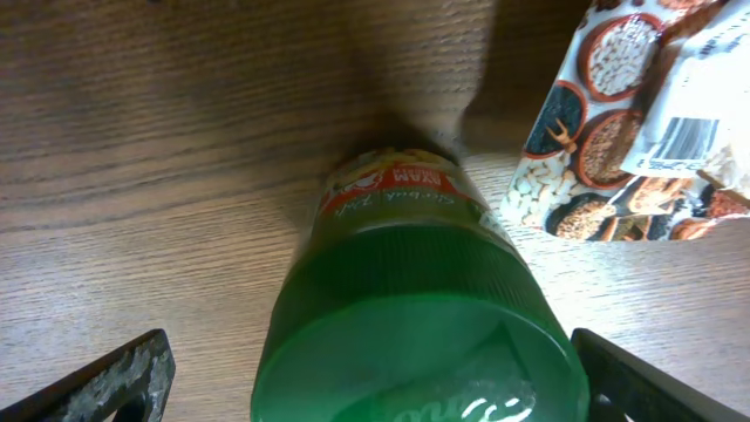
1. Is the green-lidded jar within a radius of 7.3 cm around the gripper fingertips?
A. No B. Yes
B.
